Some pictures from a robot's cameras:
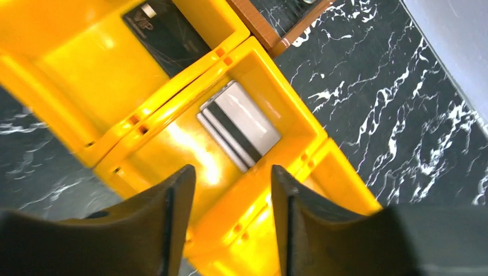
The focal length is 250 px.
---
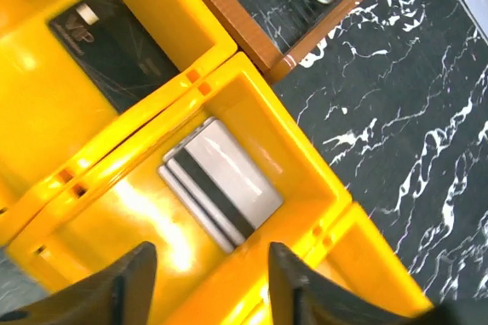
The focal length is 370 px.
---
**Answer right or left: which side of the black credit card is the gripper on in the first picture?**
Right

